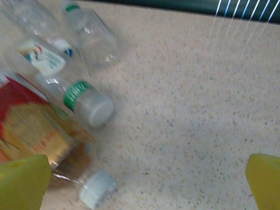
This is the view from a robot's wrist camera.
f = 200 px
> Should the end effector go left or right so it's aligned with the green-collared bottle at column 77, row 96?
left
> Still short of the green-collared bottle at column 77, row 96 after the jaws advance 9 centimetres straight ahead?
yes
